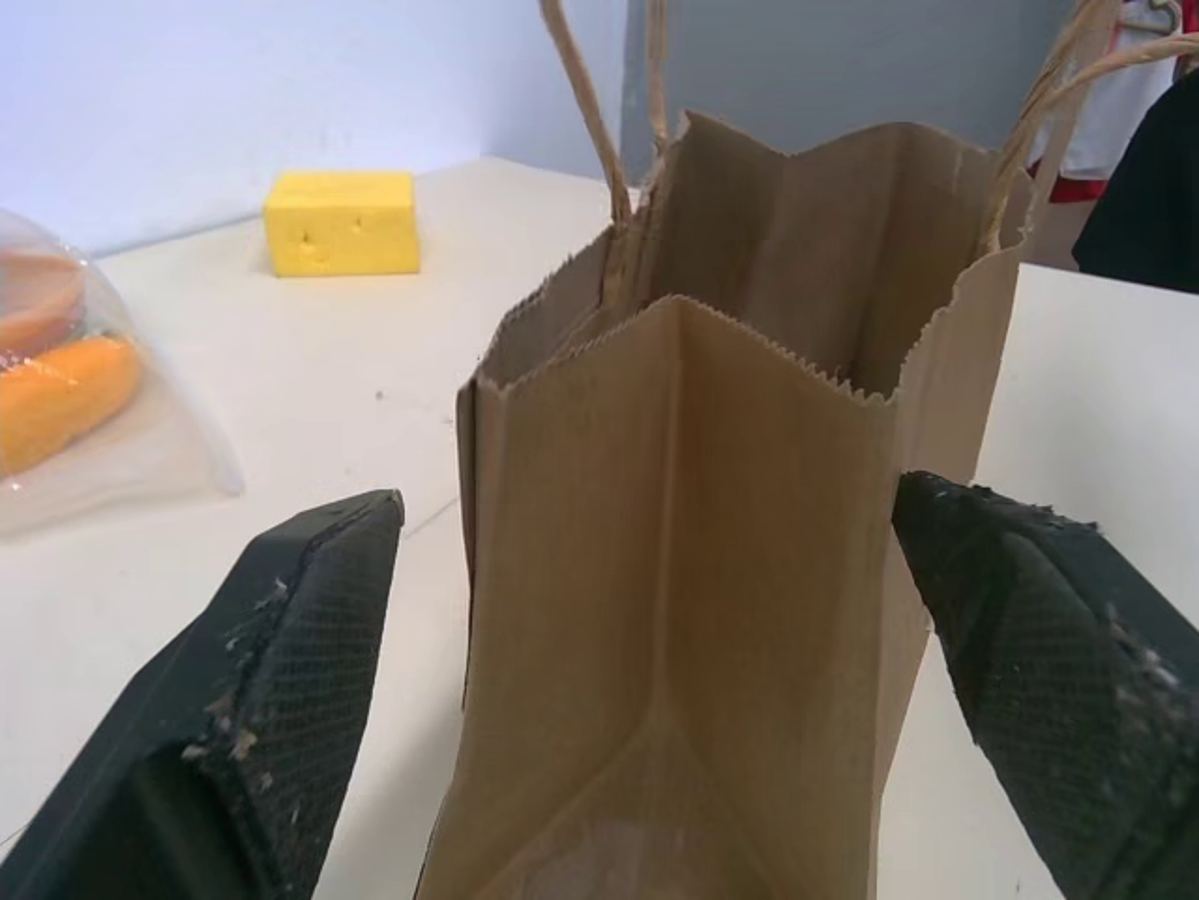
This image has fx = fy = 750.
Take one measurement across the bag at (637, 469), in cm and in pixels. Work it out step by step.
Physical size ~ 6.0 cm
Edge pixels: (460, 433), (889, 522)
Size in pixels = sqrt((889 - 460)**2 + (522 - 433)**2) = 438 px
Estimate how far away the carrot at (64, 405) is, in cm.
34.1
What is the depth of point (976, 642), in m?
0.081
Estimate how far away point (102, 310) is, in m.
0.370
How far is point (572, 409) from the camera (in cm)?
10.8
